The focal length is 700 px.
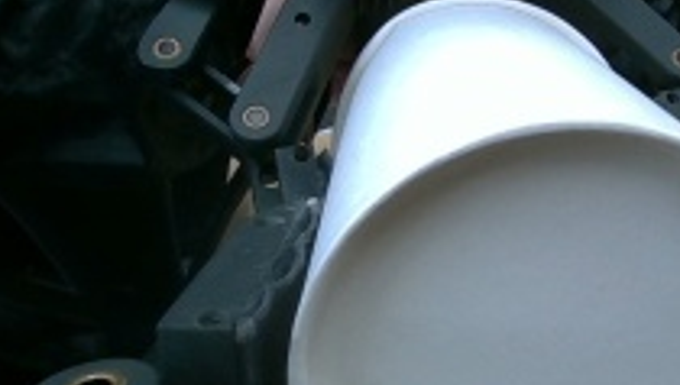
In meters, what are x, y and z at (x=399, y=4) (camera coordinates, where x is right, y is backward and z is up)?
(0.014, -0.161, 0.043)

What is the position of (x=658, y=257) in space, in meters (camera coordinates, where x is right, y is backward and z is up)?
(0.032, -0.067, -0.007)

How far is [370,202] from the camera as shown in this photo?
6.8cm

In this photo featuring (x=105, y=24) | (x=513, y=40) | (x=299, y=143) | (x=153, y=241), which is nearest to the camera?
(x=513, y=40)

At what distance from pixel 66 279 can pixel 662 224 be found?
14.48 inches

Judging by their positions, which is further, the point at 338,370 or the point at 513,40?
the point at 513,40

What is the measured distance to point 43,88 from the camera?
32.9 centimetres

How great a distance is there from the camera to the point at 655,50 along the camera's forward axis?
147mm

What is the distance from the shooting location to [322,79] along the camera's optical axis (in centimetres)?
14.8

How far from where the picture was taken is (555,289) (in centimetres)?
6.9

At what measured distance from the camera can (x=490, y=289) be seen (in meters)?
0.07

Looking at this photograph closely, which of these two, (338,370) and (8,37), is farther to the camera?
(8,37)

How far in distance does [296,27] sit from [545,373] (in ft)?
0.32

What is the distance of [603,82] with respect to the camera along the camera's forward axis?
0.255 feet

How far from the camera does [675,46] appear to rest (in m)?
0.15

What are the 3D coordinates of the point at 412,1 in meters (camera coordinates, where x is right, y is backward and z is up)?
(0.017, -0.161, 0.043)

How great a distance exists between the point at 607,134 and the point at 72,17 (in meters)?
0.29

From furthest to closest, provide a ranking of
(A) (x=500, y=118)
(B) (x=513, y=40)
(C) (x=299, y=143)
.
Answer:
1. (C) (x=299, y=143)
2. (B) (x=513, y=40)
3. (A) (x=500, y=118)

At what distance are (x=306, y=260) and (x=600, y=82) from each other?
0.04 m

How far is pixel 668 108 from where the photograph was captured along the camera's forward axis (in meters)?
0.14

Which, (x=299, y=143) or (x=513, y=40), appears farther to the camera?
(x=299, y=143)

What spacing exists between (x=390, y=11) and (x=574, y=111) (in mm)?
102

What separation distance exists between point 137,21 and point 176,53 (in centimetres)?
17.7
